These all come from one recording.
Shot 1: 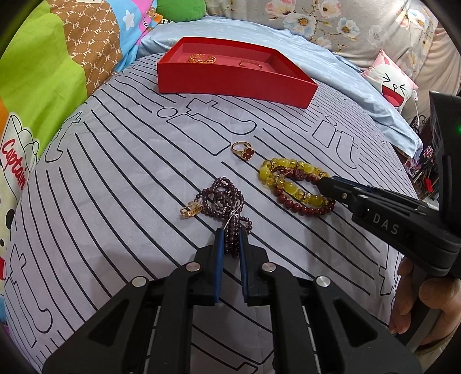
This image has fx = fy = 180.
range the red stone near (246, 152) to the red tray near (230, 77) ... 12.4 centimetres
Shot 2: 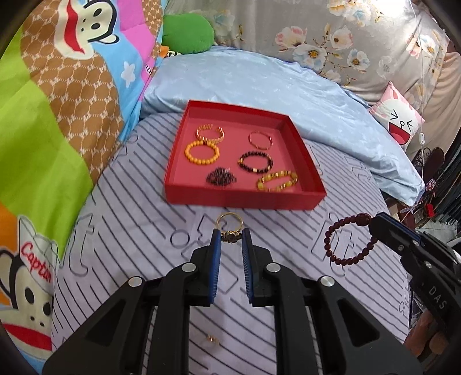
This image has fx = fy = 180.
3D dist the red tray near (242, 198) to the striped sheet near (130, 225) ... 16.2 centimetres
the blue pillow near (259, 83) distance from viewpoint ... 53.4 centimetres
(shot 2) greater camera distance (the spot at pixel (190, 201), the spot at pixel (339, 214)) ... the spot at pixel (339, 214)
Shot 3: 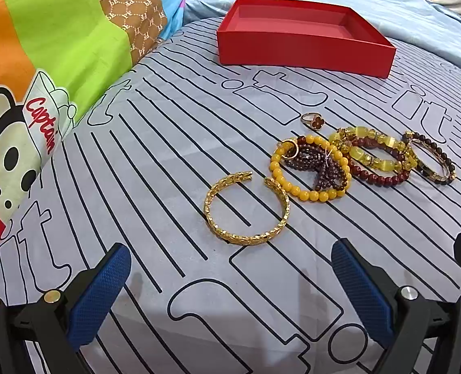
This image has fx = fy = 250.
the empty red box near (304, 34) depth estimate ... 25.2 centimetres
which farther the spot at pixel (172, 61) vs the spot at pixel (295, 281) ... the spot at pixel (172, 61)
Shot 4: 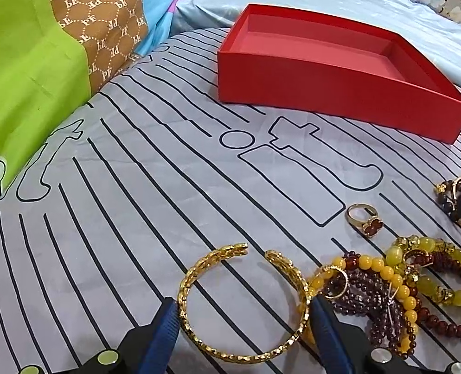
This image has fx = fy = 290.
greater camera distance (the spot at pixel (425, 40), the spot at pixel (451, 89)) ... the spot at pixel (425, 40)
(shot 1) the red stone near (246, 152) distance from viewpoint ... 16.8 centimetres
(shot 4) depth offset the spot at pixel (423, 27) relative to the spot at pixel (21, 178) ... 34.4 centimetres
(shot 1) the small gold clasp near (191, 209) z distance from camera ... 13.3 centimetres
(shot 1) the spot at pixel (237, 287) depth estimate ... 10.9 centimetres
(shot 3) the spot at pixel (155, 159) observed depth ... 21.0 centimetres
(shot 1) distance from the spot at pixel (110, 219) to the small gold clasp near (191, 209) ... 6.8 centimetres
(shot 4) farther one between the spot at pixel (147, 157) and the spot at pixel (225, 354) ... the spot at pixel (147, 157)
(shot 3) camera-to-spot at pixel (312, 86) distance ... 26.2 centimetres
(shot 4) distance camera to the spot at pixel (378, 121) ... 23.1 centimetres
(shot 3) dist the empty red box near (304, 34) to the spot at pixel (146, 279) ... 30.2 centimetres
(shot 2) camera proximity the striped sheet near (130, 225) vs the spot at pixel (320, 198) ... the striped sheet near (130, 225)
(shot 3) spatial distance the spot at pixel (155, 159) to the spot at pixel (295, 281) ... 15.0 centimetres
